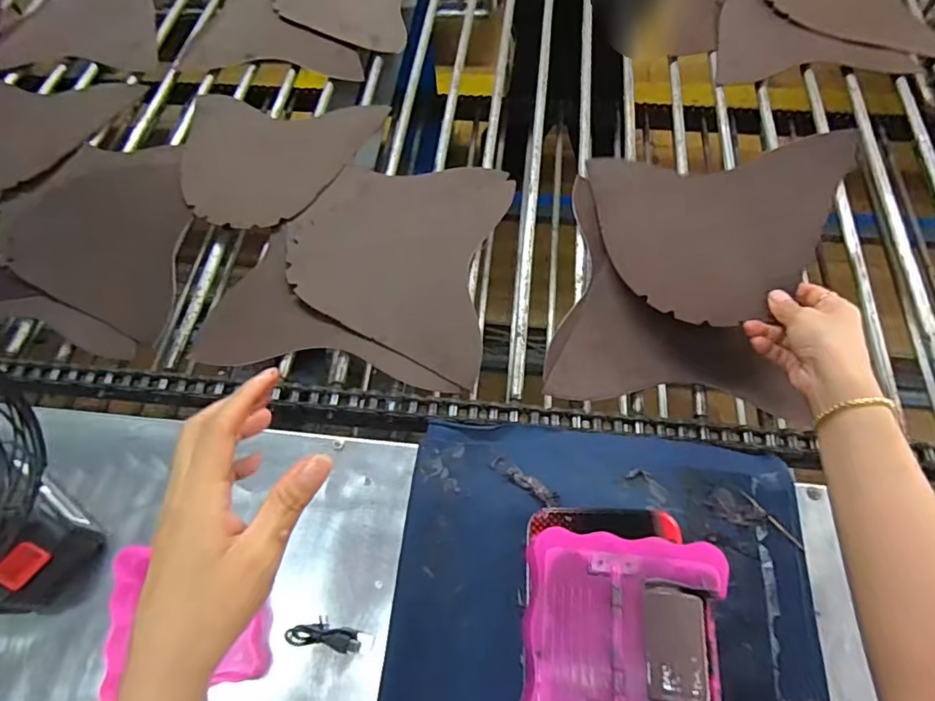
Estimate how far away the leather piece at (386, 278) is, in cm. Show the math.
Opposite edges: (287, 226), (496, 224)
Real size ≈ 22.7 cm
Apparent size = √((496 - 287)² + (226 - 224)²) = 209 px
Focal length ≈ 550 px
Distance = focal length × real size / apparent size = 550 × 22.7 / 209 = 59.7 cm
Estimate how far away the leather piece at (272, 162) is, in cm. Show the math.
Opposite edges: (194, 111), (384, 122)
Real size ≈ 23.3 cm
Apparent size = √((384 - 194)² + (122 - 111)²) = 190 px
Distance = focal length × real size / apparent size = 550 × 23.3 / 190 = 67.4 cm
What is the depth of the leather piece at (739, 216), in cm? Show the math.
Opposite edges: (588, 184), (857, 154)
Real size ≈ 27.5 cm
Apparent size = √((857 - 588)² + (184 - 154)²) = 271 px
Distance = focal length × real size / apparent size = 550 × 27.5 / 271 = 55.8 cm
